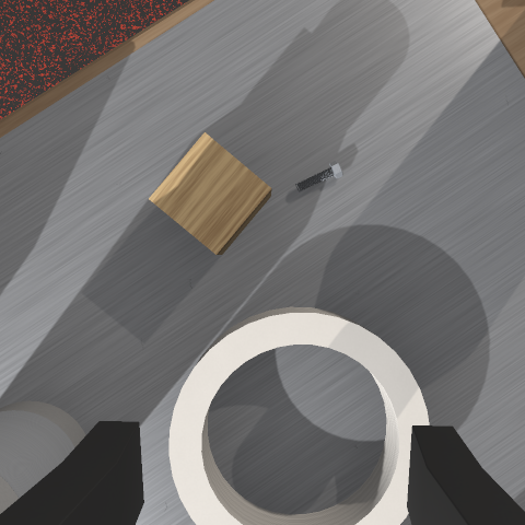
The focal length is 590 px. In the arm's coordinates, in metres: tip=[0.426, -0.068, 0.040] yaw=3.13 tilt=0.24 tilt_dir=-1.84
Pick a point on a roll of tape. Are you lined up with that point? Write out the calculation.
Roll of tape: pixel (265, 335)
Spot straight below the gripper: (270, 374)
Offset right in the image ≈ -0.002 m
Offset up in the image ≈ 0.020 m
Image right, in the arm's axes = (cos(yaw), sin(yaw)) = (cos(3.13), sin(3.13)) = (-1.000, 0.012)
Image up, in the arm's axes = (-sin(yaw), cos(yaw)) = (-0.012, -1.000)
Move = offset right × image right + offset up × image up = -0.002 × (-1.000, 0.012) + 0.020 × (-0.012, -1.000) = (0.002, -0.020) m
New position = tip + move = (0.426, -0.068) + (0.002, -0.020) = (0.428, -0.088) m
Length of the move = √(0.002² + (-0.020)²) = 0.02010 m
Lined up (within 0.02 m)? 0.02010 ≥ 0.02, so no
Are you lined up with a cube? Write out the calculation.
Cube: pixel (211, 195)
Spot straight below the gripper: (270, 374)
Offset right in the image ≈ -0.022 m
Offset up in the image ≈ 0.072 m
Image right, in the arm's axes = (cos(yaw), sin(yaw)) = (cos(3.13), sin(3.13)) = (-1.000, 0.012)
Image up, in the arm's axes = (-sin(yaw), cos(yaw)) = (-0.012, -1.000)
Move = offset right × image right + offset up × image up = -0.022 × (-1.000, 0.012) + 0.072 × (-0.012, -1.000) = (0.021, -0.072) m
New position = tip + move = (0.426, -0.068) + (0.021, -0.072) = (0.447, -0.140) m
Length of the move = √(0.021² + (-0.072)²) = 0.075 m
Lined up (within 0.02 m)? 0.075 ≥ 0.02, so no
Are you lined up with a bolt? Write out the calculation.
Bolt: pixel (321, 176)
Spot straight below the gripper: (270, 374)
Offset right in the image ≈ 0.020 m
Offset up in the image ≈ 0.083 m
Image right, in the arm's axes = (cos(yaw), sin(yaw)) = (cos(3.13), sin(3.13)) = (-1.000, 0.012)
Image up, in the arm's axes = (-sin(yaw), cos(yaw)) = (-0.012, -1.000)
Move = offset right × image right + offset up × image up = 0.020 × (-1.000, 0.012) + 0.083 × (-0.012, -1.000) = (-0.021, -0.083) m
New position = tip + move = (0.426, -0.068) + (-0.021, -0.083) = (0.405, -0.151) m
Length of the move = √((-0.021)² + (-0.083)²) = 0.086 m
Lined up (within 0.02 m)? 0.086 ≥ 0.02, so no
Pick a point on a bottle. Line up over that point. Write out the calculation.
Bottle: pixel (4, 458)
Spot straight below the gripper: (270, 374)
Offset right in the image ≈ -0.085 m
Offset up in the image ≈ -0.015 m
Image right, in the arm's axes = (cos(yaw), sin(yaw)) = (cos(3.13), sin(3.13)) = (-1.000, 0.012)
Image up, in the arm's axes = (-sin(yaw), cos(yaw)) = (-0.012, -1.000)
Move = offset right × image right + offset up × image up = -0.085 × (-1.000, 0.012) + (-0.015) × (-0.012, -1.000) = (0.085, 0.014) m
New position = tip + move = (0.426, -0.068) + (0.085, 0.014) = (0.511, -0.054) m
Length of the move = √(0.085² + 0.014²) = 0.086 m
Lined up before moving (within 0.02 m)? 0.086 ≥ 0.02, so no
